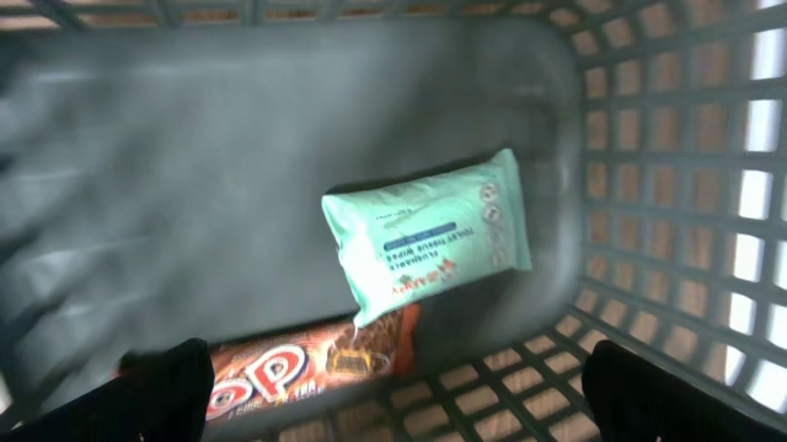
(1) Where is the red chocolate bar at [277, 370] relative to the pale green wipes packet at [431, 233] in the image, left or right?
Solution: left
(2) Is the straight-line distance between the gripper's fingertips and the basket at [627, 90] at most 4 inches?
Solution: no
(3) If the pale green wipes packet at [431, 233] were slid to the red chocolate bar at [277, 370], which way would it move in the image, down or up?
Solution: down
